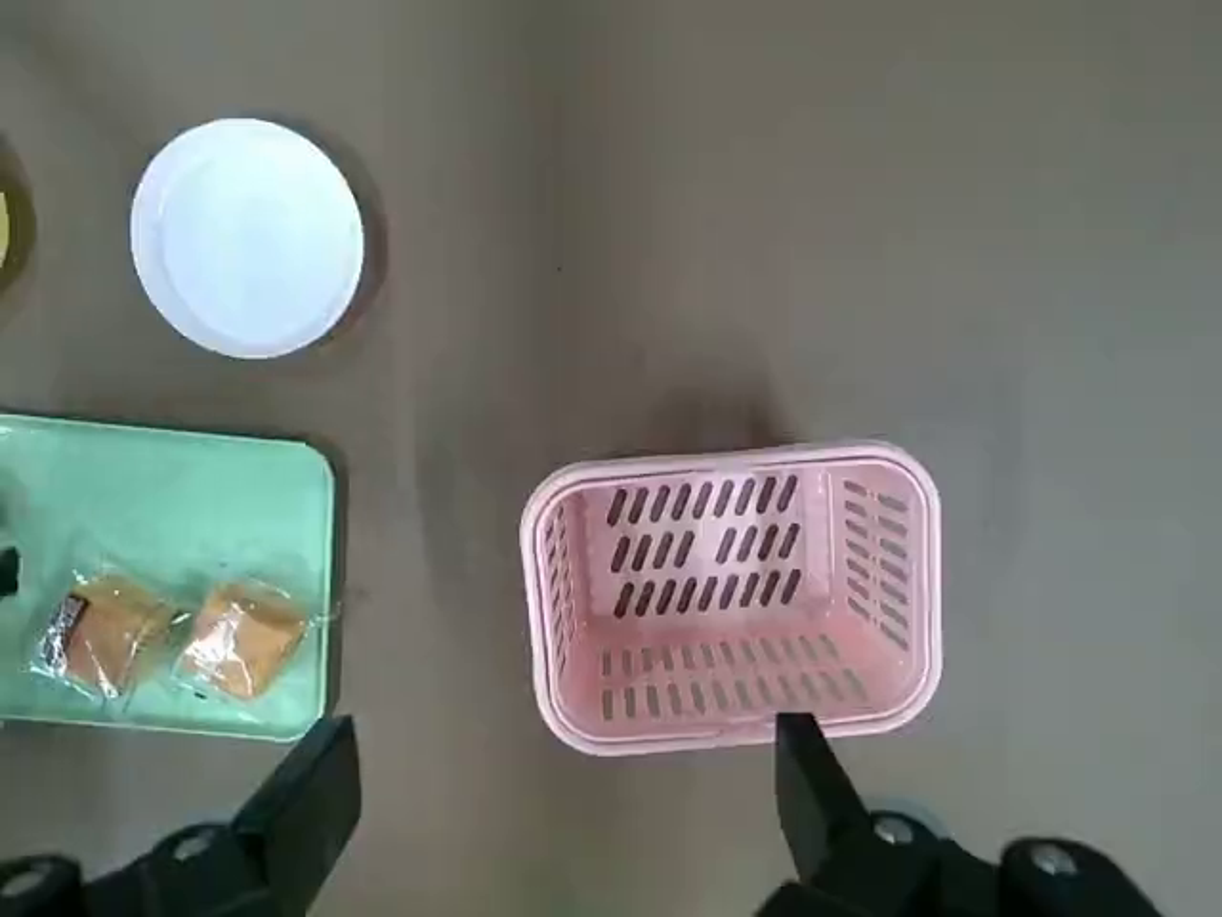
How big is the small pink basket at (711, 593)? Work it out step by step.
Physical size ~ 27.6 cm
Edge pixels: (528, 614), (938, 583)
Size in the image = sqrt((938 - 528)**2 + (614 - 583)**2) = 411 px
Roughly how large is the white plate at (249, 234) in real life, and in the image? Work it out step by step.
Physical size ~ 18.6 cm
Edge pixels: (247, 119), (247, 358)
Size in the image = 358 - 119 = 239 px
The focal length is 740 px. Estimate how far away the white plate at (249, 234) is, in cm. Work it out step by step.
Distance = focal length * physical size / size in the image = 740 * 18.6 / 239 = 57.6 cm
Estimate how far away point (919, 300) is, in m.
0.611
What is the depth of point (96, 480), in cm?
62.1
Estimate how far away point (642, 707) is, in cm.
54.0
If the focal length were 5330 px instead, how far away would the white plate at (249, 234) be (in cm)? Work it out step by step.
Distance = focal length * physical size / size in the image = 5330 * 18.6 / 239 = 414.8 cm
